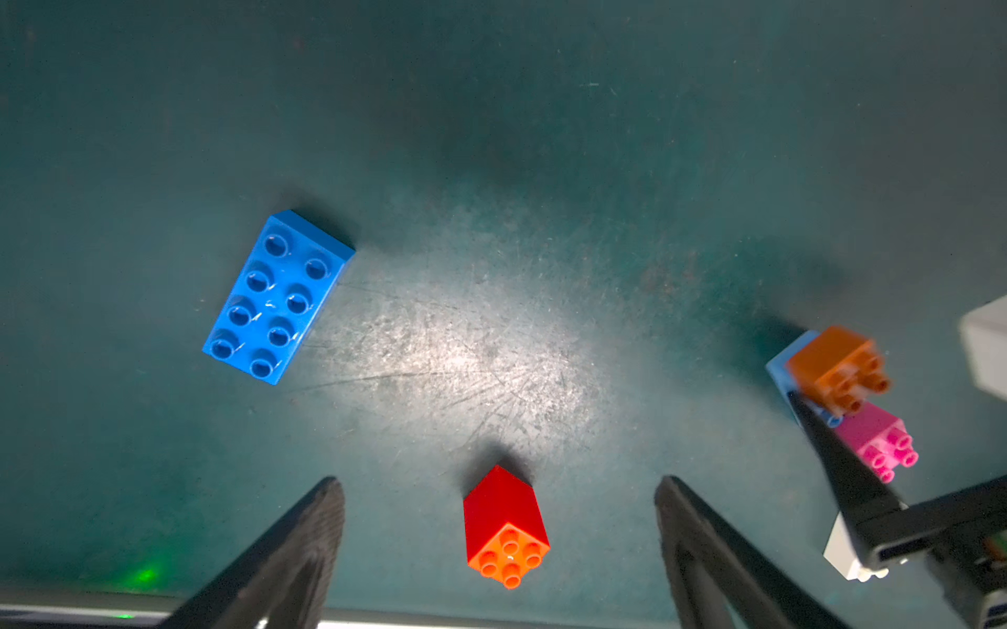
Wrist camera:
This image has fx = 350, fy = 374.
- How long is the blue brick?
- 65 millimetres.
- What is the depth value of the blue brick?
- 143 millimetres.
